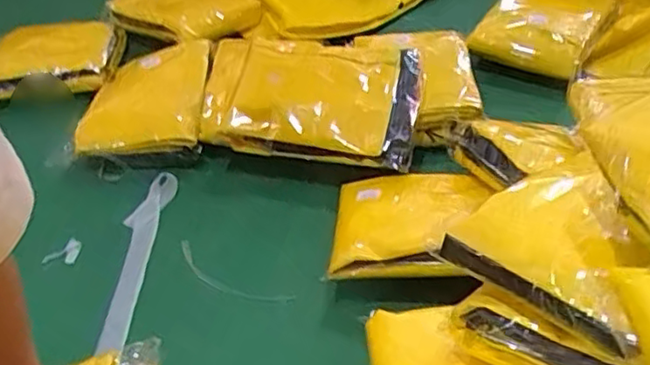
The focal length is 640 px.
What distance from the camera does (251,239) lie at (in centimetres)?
108.1

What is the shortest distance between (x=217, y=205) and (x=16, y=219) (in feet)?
2.57

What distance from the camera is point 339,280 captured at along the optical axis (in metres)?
0.95

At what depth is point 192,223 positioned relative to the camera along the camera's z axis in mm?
1125

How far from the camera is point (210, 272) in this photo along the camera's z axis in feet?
3.40

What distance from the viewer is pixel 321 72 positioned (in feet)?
3.88

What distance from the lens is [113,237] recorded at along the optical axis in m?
1.12

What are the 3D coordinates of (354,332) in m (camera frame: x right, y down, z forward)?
(0.043, 0.219, 0.932)

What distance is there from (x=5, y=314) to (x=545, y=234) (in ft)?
1.69

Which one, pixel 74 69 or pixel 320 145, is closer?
pixel 320 145

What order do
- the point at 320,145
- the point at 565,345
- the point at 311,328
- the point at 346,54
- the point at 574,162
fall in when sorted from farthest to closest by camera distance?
the point at 346,54
the point at 320,145
the point at 311,328
the point at 574,162
the point at 565,345

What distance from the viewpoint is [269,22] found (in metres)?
1.51

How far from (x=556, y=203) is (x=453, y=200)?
296 millimetres

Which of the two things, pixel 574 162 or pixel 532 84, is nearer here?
pixel 574 162

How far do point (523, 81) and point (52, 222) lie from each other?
3.127 feet

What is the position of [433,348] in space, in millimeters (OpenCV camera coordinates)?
(128, 196, 751)

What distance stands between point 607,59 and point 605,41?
70 millimetres

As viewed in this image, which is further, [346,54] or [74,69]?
[74,69]

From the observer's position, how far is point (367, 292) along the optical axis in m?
0.95

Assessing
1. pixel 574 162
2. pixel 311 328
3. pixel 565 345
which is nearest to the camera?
pixel 565 345

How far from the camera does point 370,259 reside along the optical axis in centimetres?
91.8

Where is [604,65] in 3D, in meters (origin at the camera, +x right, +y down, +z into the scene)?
(0.620, -0.261, 1.415)

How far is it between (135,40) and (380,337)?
3.684ft
